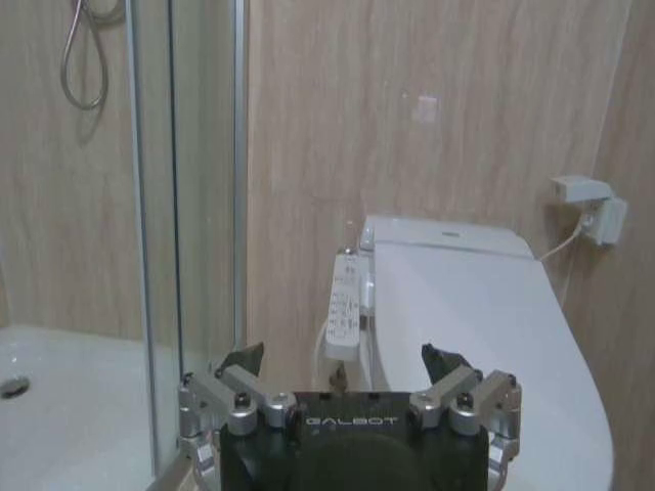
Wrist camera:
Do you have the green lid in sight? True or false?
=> False.
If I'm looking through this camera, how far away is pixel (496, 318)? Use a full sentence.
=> Pixel (496, 318) is at a depth of 649 mm.
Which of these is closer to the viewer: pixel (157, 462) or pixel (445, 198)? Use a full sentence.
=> Pixel (157, 462) and pixel (445, 198) differ in depth, and the closer of them is pixel (157, 462).
